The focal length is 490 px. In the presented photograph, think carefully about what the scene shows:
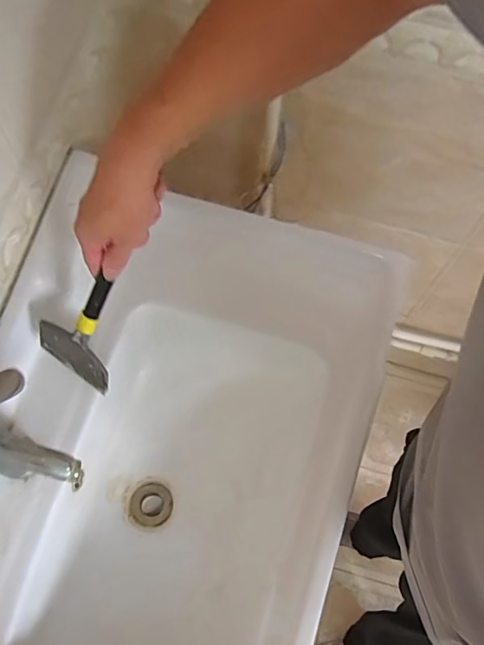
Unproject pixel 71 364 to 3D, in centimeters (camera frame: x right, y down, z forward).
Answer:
(-20.8, 5.9, 60.5)

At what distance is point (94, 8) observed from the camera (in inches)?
30.41

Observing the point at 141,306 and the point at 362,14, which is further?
the point at 141,306

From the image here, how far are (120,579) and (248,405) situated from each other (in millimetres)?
302

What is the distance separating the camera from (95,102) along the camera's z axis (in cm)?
73.8

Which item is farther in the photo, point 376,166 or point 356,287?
point 376,166

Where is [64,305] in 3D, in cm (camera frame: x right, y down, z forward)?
(-22.5, -1.1, 64.7)

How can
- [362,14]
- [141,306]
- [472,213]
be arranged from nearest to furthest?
1. [362,14]
2. [141,306]
3. [472,213]

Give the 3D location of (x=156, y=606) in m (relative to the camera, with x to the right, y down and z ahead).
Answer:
(-0.116, 0.385, 0.591)

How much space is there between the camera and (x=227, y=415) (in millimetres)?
695

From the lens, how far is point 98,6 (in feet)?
2.535

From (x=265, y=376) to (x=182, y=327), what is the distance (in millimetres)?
130

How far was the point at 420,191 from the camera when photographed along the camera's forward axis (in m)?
0.942

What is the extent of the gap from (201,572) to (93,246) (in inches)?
17.38

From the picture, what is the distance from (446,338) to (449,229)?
0.362 m

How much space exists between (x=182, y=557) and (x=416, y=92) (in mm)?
743

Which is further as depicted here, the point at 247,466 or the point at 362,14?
the point at 247,466

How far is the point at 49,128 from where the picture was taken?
26.54 inches

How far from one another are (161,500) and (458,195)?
2.319 feet

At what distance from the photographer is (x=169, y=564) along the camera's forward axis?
2.084 ft

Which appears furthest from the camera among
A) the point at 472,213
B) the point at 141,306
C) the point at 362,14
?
the point at 472,213

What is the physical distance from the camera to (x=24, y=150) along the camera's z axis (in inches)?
23.98

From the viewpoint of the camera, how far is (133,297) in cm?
66.2
